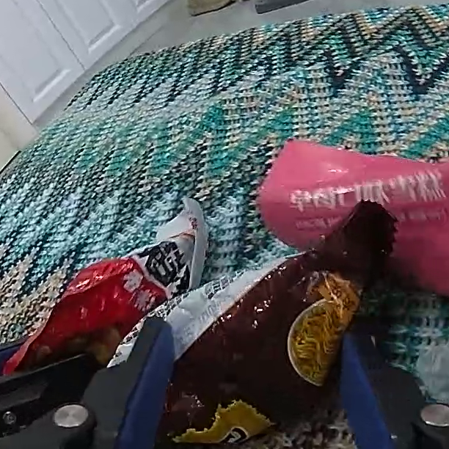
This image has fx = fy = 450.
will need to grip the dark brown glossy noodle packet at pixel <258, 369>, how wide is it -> Approximately 3.1 cm.
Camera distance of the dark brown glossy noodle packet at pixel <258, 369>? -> Its depth is about 10.8 cm.
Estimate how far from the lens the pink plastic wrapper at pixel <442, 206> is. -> Roughly 11.4 cm from the viewpoint.
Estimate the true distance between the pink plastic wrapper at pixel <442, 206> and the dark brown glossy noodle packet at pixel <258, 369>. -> roughly 6.4 cm
